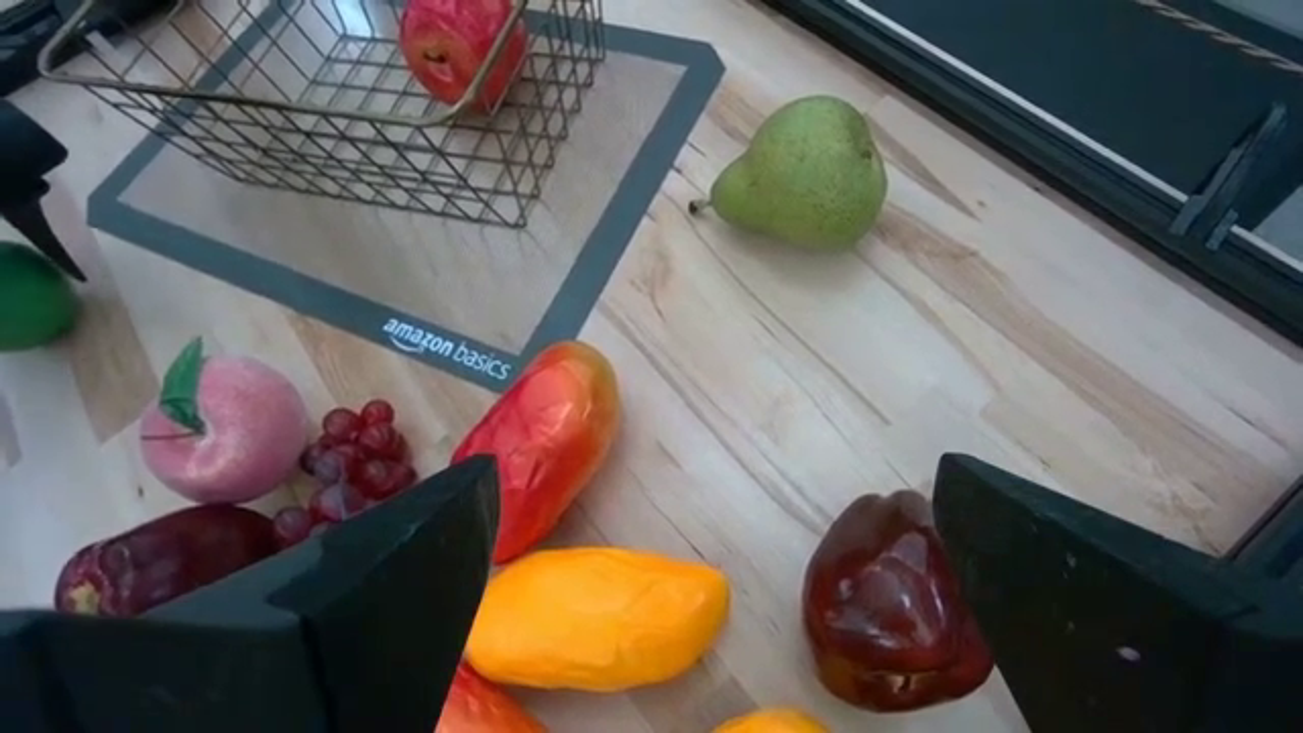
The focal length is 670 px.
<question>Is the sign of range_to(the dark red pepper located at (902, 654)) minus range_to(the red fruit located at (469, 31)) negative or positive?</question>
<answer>Negative.</answer>
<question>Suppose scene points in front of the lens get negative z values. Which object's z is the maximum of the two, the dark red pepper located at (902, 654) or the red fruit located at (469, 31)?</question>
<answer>The dark red pepper.</answer>
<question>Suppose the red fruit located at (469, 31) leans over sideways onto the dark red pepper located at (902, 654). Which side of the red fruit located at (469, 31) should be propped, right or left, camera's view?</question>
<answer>Right.</answer>
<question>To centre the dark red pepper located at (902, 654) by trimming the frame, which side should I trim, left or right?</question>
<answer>Left.</answer>
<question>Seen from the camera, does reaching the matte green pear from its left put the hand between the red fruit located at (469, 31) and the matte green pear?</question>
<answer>Yes.</answer>
